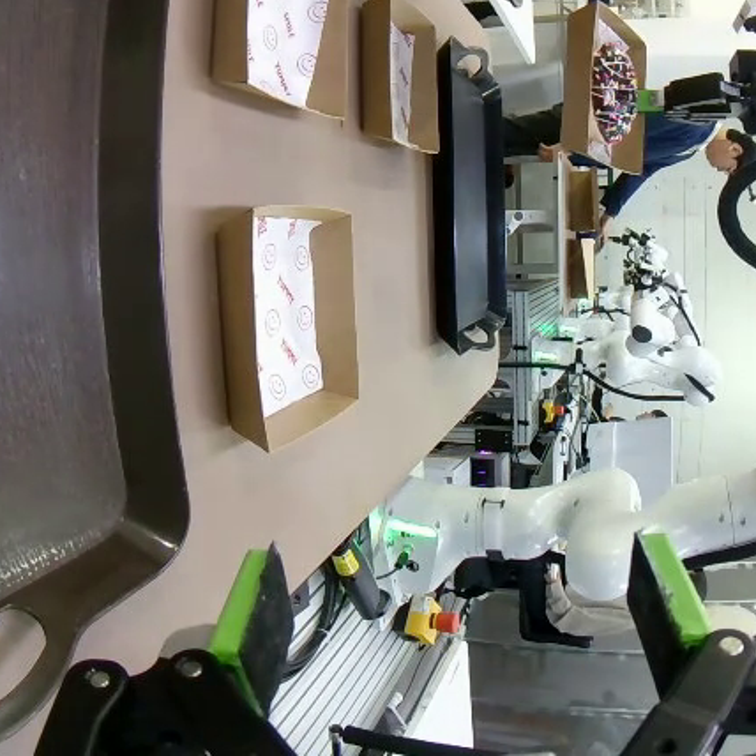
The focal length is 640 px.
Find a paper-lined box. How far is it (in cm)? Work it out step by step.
Location: (287, 297)
Opposite edges: (283, 205), (294, 439)
Apparent size = sqrt((294 - 283)^2 + (439 - 205)^2) = 234 px
Actual size ≈ 15.7 cm
Depth = focal length * actual size / apparent size = 640 * 15.7 / 234 = 42.9 cm
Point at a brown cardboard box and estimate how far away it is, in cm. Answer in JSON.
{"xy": [578, 124], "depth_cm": 52.7}
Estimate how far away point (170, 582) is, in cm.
31.0
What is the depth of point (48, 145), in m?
0.227
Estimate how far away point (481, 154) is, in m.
0.901
